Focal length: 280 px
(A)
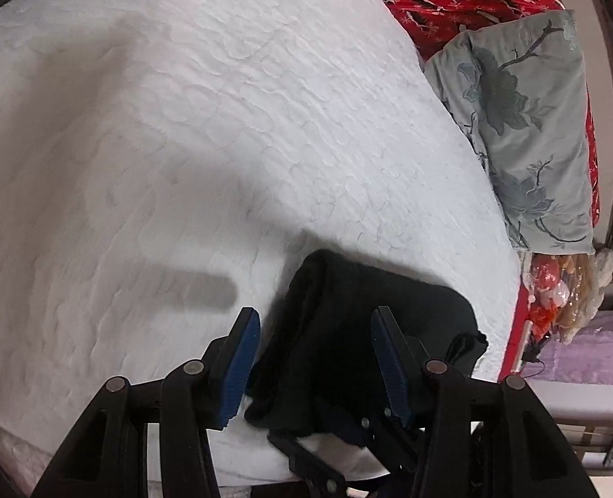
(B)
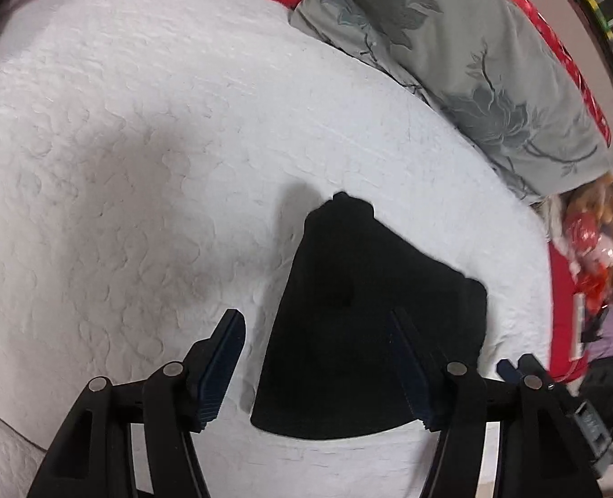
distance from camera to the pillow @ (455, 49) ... 268 mm.
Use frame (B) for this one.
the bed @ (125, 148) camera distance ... 155 mm.
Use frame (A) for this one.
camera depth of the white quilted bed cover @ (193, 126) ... 130 mm.
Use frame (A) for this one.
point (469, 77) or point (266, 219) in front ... Point (266, 219).
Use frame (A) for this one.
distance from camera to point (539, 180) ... 380 mm.
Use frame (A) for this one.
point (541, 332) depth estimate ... 916 mm.
